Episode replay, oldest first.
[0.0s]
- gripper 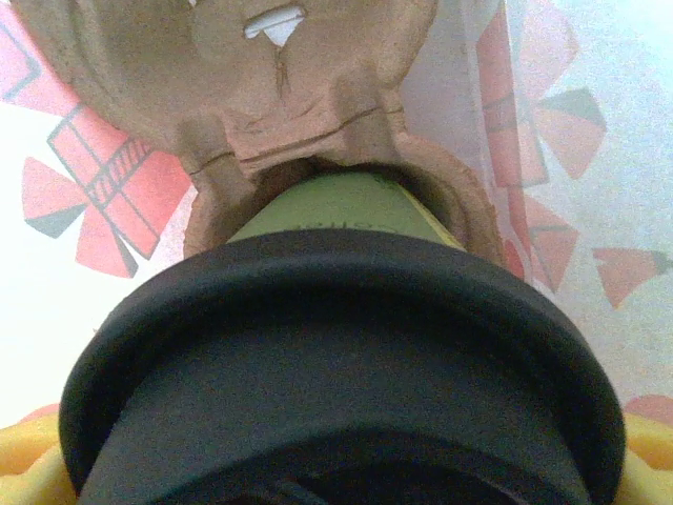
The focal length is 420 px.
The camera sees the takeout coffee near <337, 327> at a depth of 0.06 m.
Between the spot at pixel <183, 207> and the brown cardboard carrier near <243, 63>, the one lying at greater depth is the spot at pixel <183, 207>.
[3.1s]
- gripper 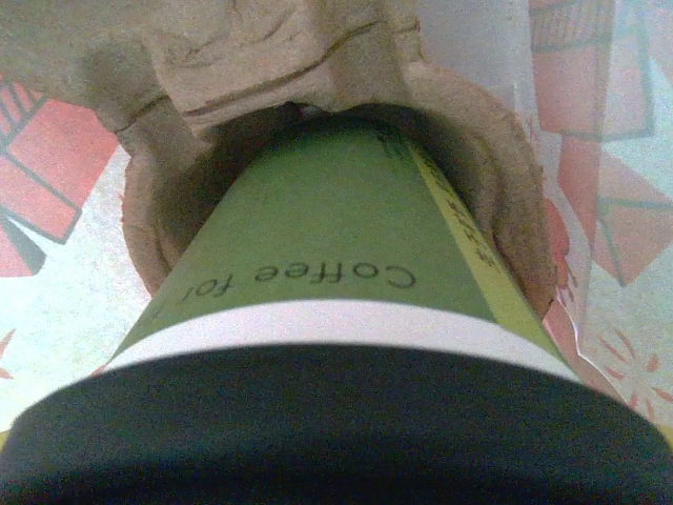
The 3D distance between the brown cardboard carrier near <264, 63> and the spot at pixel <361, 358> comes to 0.08 m.
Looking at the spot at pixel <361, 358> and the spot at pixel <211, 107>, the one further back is the spot at pixel <211, 107>.
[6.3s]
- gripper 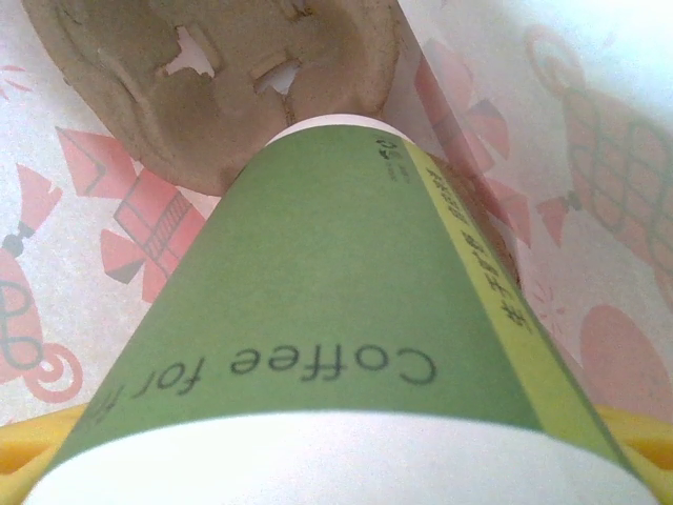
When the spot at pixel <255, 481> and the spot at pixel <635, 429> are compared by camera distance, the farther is the spot at pixel <635, 429>.
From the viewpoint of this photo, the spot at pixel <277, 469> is 0.04 m away.
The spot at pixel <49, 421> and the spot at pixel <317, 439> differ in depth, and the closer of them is the spot at pixel <317, 439>.
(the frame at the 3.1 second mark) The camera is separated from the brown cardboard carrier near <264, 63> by 0.10 m.
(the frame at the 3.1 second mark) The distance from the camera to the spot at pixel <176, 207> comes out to 0.12 m.
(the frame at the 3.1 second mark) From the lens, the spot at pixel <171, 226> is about 0.12 m away.
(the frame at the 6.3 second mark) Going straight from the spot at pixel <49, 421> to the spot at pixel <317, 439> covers 0.06 m.
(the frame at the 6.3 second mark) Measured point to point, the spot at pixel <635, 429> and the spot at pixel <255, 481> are 0.07 m apart.
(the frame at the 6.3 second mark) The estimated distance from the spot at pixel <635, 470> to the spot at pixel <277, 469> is 0.05 m.
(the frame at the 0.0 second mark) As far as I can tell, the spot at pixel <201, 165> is 0.14 m from the camera.
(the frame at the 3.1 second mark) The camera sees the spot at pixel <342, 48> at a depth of 0.10 m.
